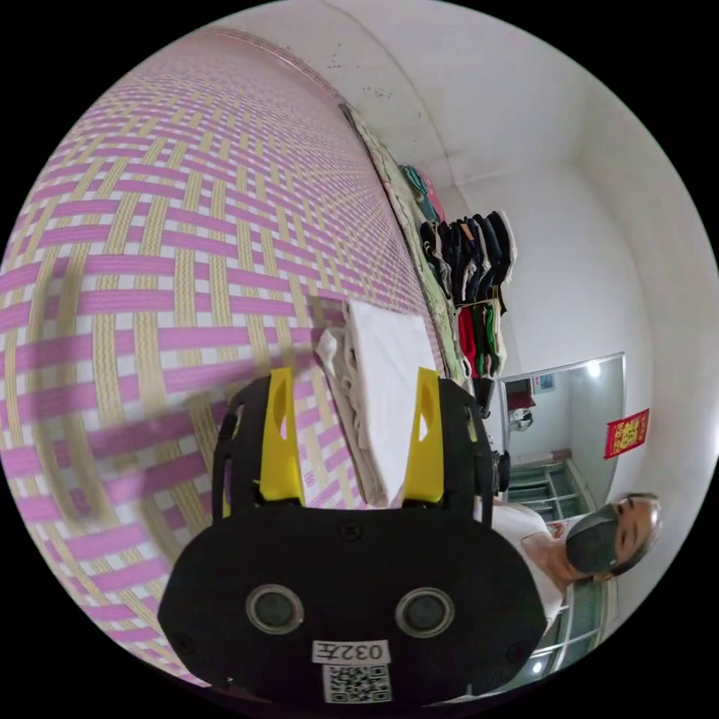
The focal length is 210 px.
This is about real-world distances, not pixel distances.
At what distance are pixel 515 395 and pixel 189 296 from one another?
5.29 meters

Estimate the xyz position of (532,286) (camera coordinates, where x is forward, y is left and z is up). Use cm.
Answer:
(177.4, -187.8, 89.2)

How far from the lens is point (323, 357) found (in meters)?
0.25

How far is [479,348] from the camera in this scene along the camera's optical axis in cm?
89.6

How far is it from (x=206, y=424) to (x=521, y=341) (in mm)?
2616

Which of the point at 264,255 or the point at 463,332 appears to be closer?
the point at 264,255

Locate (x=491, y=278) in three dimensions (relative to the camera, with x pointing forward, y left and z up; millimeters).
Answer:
(1066, -775, 531)

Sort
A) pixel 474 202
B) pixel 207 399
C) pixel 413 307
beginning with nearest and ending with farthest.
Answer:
pixel 207 399
pixel 413 307
pixel 474 202

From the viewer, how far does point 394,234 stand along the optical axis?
2.407ft

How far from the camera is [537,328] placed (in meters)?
1.82

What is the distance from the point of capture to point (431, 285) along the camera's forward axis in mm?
909

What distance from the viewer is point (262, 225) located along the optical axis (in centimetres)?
20.6

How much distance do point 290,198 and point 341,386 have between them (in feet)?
0.97

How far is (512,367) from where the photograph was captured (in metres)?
2.01

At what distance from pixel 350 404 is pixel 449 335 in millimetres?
812

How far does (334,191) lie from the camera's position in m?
0.38

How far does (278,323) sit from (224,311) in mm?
60

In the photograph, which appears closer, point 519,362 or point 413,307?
point 413,307

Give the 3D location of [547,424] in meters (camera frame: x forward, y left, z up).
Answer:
(3.778, -4.411, -1.360)

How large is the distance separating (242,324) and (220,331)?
0.077 feet

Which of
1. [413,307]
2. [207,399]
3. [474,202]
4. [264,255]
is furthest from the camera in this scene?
[474,202]

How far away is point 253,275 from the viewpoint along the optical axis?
191 millimetres

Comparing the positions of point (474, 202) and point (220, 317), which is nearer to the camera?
point (220, 317)
